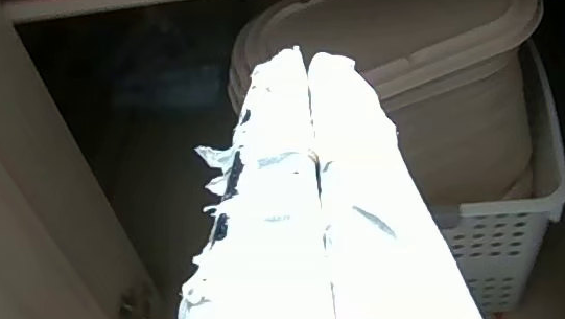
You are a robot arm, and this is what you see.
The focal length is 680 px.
Measured from the camera, the beige lidded bin near 417,48 is 50.1cm away.
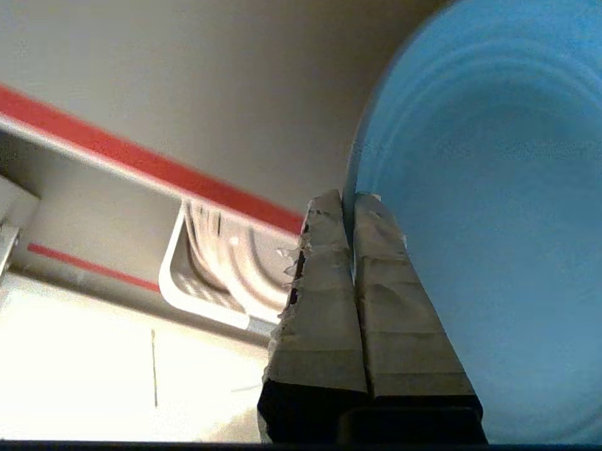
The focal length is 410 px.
Measured from the camera, the dish near 540,220 is 17.8cm away.
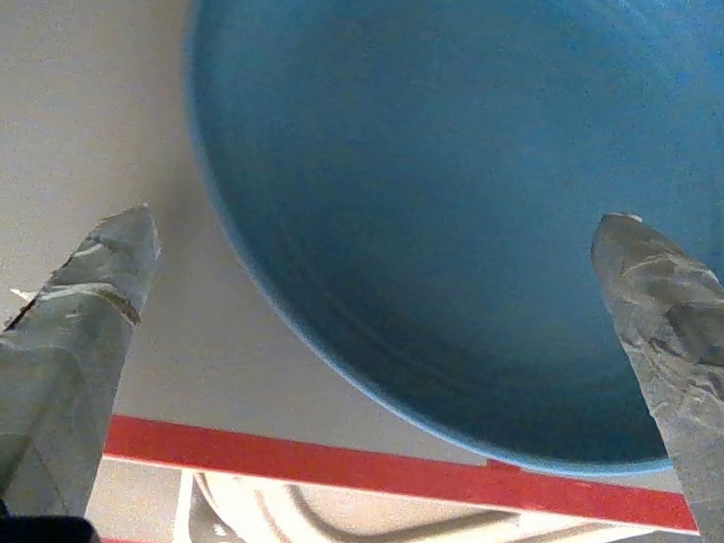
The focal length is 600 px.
Measured from the camera, the surface at 295,434 is 14.1cm away.
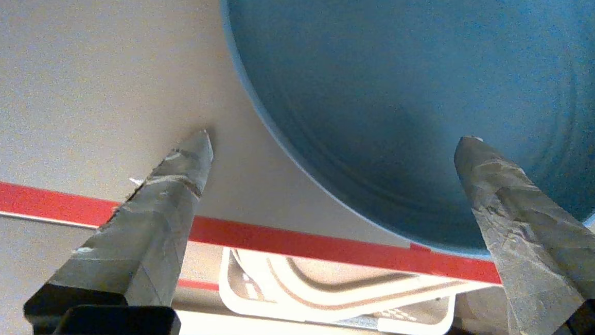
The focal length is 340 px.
Measured from the camera, the dish near 430,94 is 15.0cm away.
